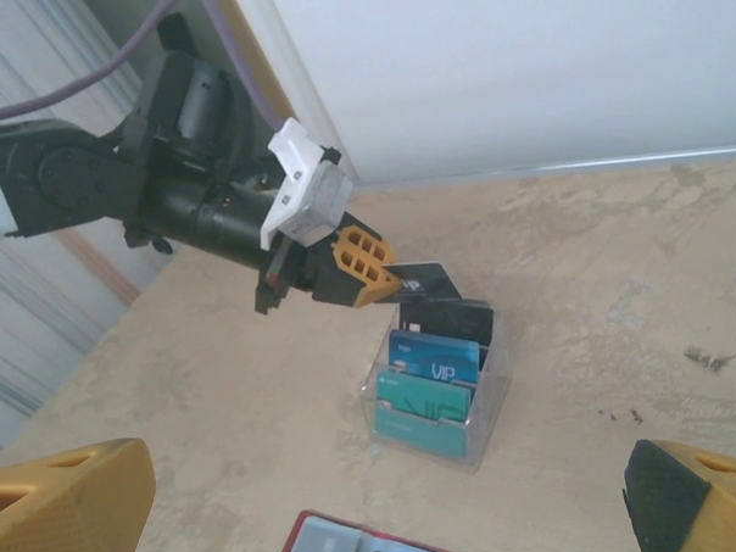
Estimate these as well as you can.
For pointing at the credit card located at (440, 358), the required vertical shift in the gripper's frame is down.
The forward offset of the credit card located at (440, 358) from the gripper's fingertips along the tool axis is 268 mm.
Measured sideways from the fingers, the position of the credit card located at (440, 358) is 41 mm right.
